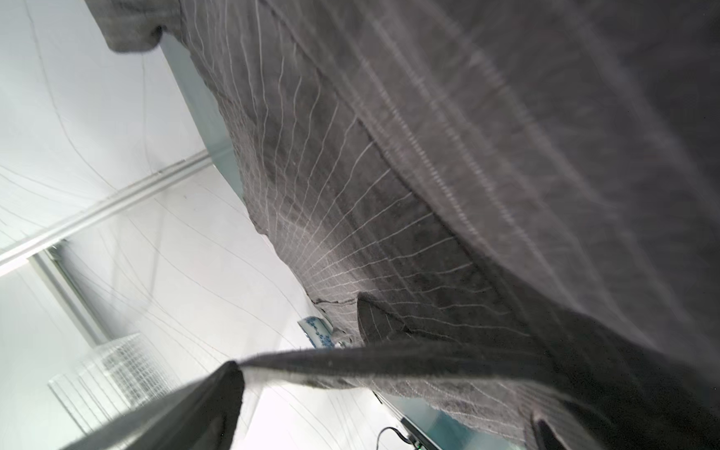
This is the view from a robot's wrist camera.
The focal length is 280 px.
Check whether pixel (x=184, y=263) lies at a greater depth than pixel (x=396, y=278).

Yes

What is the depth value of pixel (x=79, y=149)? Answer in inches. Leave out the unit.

20.5

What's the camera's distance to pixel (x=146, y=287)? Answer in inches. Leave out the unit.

26.5

